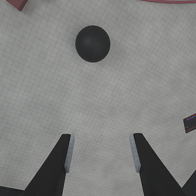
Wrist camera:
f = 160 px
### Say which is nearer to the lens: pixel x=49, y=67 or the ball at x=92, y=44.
ball at x=92, y=44

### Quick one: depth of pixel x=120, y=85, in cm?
37.2

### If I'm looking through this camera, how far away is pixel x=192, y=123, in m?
0.457

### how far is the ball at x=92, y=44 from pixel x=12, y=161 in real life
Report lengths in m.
0.340

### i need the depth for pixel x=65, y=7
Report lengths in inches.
11.7

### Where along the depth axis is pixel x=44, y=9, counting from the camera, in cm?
29.1

